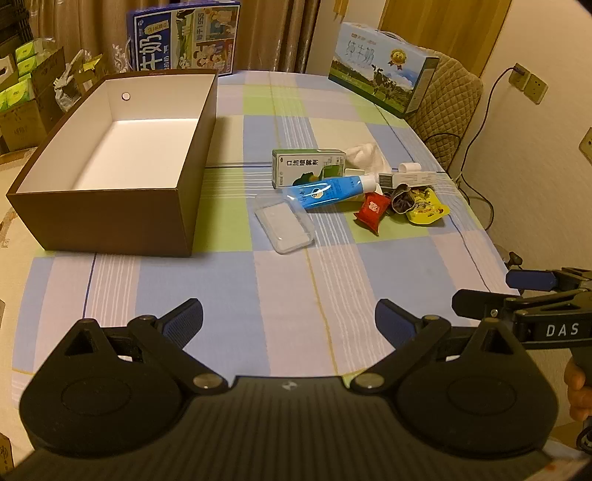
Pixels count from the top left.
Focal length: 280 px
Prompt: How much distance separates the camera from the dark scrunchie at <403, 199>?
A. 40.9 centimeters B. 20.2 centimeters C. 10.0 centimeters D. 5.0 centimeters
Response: A

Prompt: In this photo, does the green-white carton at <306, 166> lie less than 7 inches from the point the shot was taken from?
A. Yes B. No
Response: B

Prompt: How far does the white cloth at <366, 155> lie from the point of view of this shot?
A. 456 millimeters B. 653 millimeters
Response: A

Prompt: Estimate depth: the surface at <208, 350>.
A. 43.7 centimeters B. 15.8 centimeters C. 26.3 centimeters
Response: C

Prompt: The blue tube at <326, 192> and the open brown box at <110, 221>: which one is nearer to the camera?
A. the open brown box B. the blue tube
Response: A

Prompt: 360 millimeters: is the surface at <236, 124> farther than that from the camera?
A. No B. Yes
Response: B

